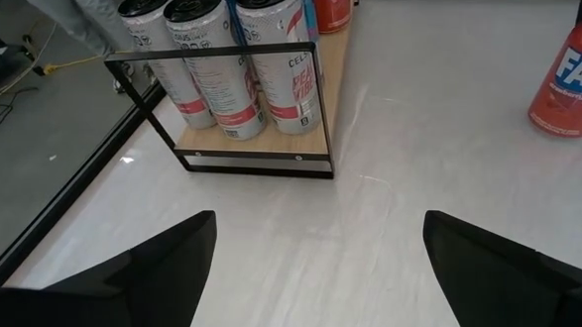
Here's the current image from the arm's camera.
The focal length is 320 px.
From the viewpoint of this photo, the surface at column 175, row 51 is 276 millimetres away.
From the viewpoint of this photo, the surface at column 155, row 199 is 414 millimetres away.
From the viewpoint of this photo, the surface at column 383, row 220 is 338 millimetres away.
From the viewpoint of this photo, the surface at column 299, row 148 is 358 millimetres away.
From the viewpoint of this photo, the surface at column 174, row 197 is 411 millimetres away.
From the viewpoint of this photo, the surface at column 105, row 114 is 2108 millimetres away.
